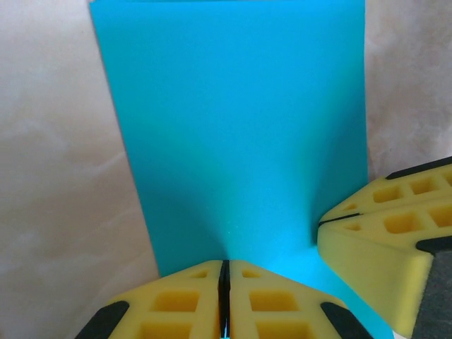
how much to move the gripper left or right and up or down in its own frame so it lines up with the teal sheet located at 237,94 Right by 0.2 inches, up by 2.2 inches
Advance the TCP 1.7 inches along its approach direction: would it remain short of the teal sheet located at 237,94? No
